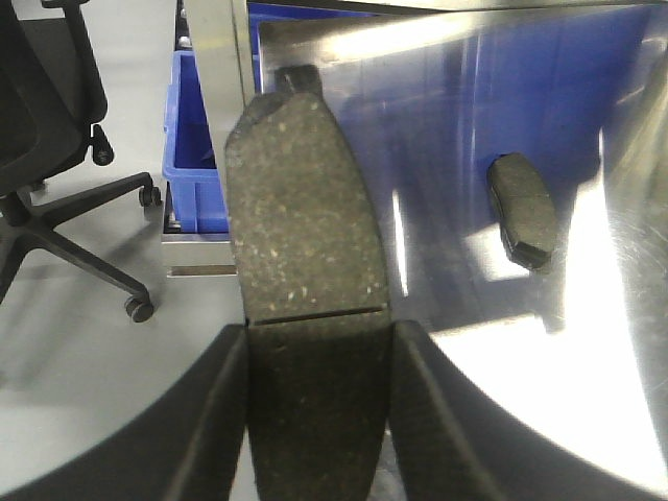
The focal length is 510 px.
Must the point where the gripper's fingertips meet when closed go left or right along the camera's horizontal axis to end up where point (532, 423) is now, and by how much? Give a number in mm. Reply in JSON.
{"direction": "right", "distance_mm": 112}

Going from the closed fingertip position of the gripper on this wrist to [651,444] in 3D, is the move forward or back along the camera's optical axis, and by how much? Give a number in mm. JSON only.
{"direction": "forward", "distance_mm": 149}

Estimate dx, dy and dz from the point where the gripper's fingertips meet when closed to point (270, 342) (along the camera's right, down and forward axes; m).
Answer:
(-0.012, -0.002, 0.004)

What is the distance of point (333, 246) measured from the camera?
0.125 m

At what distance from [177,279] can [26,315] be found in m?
0.341

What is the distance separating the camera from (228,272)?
0.991 metres

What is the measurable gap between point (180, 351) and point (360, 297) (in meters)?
1.110

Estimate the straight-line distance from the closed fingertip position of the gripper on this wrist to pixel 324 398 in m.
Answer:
0.014

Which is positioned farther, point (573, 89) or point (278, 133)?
point (573, 89)

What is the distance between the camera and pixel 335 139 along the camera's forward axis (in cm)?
12.5

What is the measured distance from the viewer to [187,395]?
84 millimetres

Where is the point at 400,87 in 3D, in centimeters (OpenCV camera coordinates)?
(7.4, -13.2, 48.7)

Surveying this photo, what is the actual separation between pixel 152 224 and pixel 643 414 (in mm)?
1263

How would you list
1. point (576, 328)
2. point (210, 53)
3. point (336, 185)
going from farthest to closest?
point (210, 53) > point (576, 328) > point (336, 185)

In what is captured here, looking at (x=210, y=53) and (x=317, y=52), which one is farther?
(x=210, y=53)

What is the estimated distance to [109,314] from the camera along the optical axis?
47.13 inches

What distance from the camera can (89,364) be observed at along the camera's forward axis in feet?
3.683

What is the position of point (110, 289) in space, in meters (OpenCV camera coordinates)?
(-0.504, 0.151, 1.233)

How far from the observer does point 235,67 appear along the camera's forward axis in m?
0.593

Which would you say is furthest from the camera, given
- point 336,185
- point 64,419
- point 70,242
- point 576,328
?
point 70,242

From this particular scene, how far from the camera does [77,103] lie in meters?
0.933

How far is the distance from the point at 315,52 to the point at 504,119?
0.656 ft

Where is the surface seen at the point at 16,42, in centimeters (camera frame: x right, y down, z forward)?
(-44.9, -27.1, 76.2)

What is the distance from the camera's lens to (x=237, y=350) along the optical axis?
0.101 meters

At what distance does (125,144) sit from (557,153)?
1.363 meters

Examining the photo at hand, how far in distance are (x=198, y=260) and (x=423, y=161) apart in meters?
0.606

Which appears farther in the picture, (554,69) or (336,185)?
(554,69)
